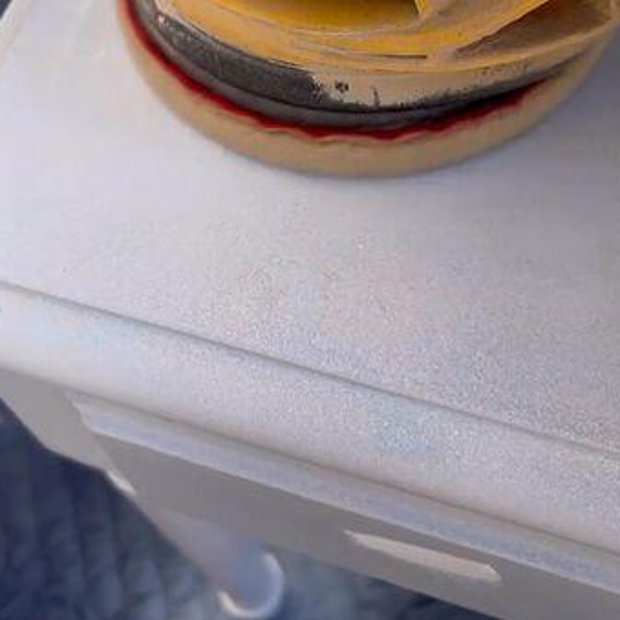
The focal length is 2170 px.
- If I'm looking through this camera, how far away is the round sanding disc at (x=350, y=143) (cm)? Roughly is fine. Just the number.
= 58
